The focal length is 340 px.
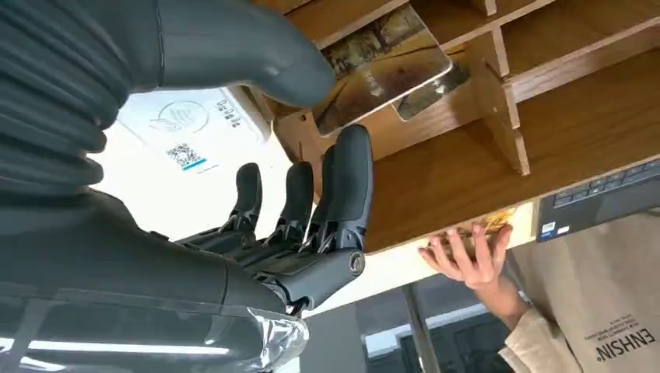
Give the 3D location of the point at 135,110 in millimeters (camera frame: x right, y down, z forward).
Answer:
(-125, -50, 215)

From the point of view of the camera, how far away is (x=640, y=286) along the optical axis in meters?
0.602

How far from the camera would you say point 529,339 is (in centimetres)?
63.0

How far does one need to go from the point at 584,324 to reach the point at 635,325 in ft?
0.237

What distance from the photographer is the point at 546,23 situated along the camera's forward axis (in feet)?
0.528

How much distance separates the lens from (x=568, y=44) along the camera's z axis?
0.149 metres

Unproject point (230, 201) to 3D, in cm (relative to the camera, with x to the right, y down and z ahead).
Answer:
(-9.5, 1.2, 31.9)

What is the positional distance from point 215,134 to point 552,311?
2.402 ft

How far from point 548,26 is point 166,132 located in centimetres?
23.4

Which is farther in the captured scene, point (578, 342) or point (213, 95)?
point (578, 342)

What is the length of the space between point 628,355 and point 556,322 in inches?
4.26

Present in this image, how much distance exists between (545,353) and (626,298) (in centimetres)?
17.3

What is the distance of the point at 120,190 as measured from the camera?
0.282 meters

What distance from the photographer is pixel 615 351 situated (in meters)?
0.581

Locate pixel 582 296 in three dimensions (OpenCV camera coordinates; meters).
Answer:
(0.479, 0.206, 0.635)

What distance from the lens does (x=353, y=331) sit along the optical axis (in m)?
1.081

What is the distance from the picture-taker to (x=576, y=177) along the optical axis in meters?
0.168

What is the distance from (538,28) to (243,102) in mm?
175

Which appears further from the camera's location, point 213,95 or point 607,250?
point 607,250

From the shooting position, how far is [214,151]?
25.7 cm
